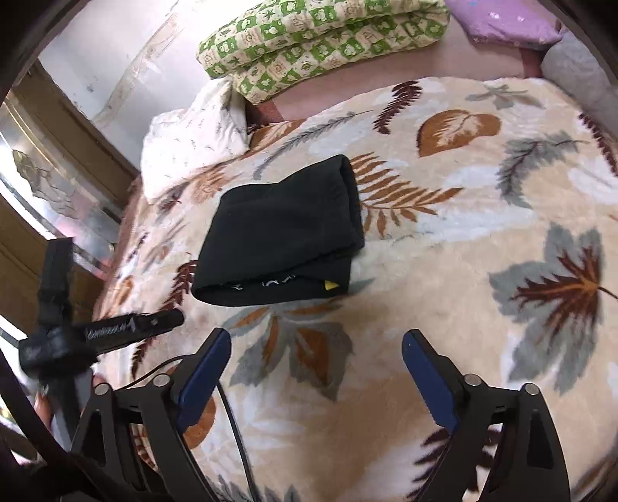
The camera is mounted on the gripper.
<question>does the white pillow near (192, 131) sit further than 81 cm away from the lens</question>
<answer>nope</answer>
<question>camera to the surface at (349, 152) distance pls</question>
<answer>It's roughly 31.6 cm from the lens.</answer>
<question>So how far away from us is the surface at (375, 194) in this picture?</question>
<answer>25.4 cm.</answer>
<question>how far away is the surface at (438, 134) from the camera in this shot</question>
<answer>I'd estimate 25.8 cm.</answer>
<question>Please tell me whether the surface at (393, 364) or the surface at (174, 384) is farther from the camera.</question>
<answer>The surface at (393, 364) is further.</answer>
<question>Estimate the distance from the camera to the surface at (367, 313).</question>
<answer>Somewhere near 18.8 cm.</answer>
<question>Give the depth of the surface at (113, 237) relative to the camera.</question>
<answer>That's 84.3 cm.</answer>
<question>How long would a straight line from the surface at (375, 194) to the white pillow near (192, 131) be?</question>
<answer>Estimated: 48.3 cm.</answer>
